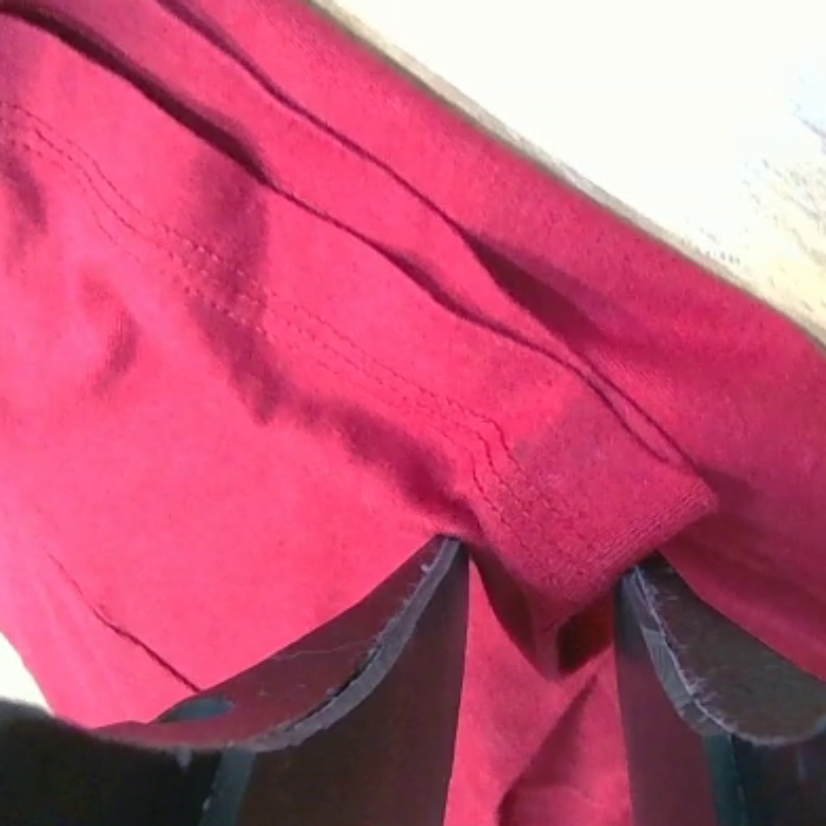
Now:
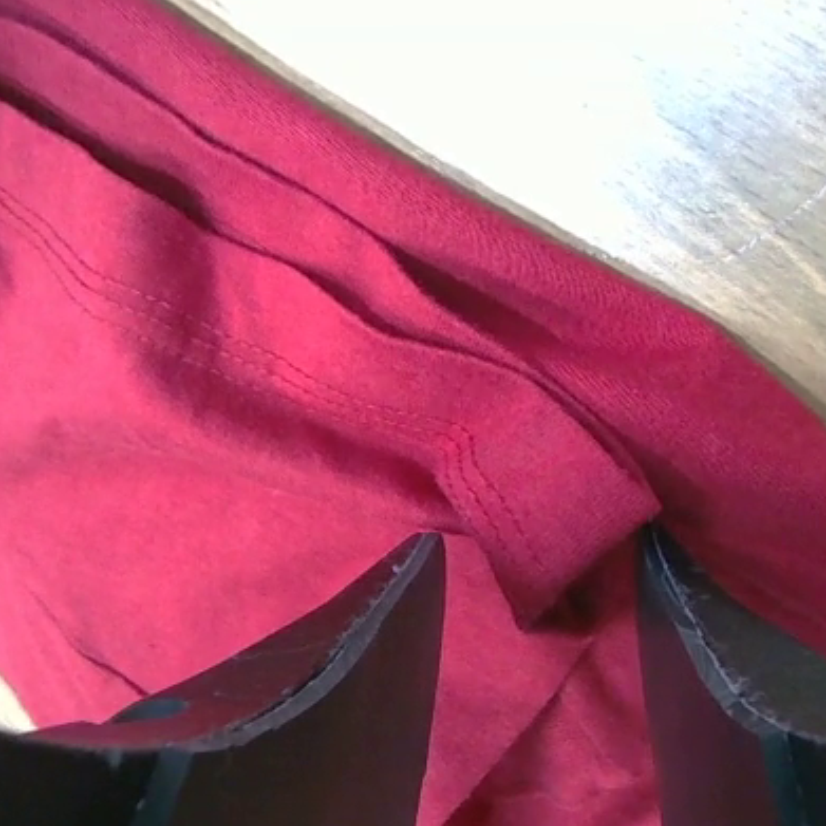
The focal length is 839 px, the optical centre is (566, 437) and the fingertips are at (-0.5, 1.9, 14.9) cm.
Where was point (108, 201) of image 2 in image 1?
[163, 146]
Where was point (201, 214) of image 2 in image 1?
[261, 170]
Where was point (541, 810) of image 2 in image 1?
[567, 804]
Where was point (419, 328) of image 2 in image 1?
[488, 315]
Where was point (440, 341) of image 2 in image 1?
[508, 330]
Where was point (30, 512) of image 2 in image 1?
[55, 470]
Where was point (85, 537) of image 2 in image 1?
[112, 499]
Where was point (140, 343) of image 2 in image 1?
[187, 294]
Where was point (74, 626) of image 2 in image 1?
[97, 592]
